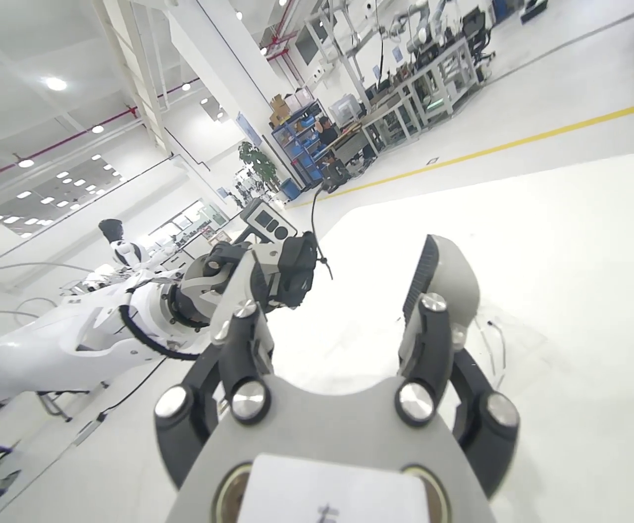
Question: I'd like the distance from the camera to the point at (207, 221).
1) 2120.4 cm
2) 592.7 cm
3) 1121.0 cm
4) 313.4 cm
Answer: 2) 592.7 cm

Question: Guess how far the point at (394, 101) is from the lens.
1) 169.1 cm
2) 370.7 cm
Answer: 2) 370.7 cm

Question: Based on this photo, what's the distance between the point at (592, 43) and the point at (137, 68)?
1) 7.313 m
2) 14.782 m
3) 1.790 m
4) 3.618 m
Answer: 1) 7.313 m

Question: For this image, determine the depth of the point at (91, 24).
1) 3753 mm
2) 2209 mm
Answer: 1) 3753 mm

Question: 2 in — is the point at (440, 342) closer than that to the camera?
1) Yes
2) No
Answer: 2) No

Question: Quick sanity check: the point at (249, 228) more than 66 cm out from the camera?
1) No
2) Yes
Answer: 1) No

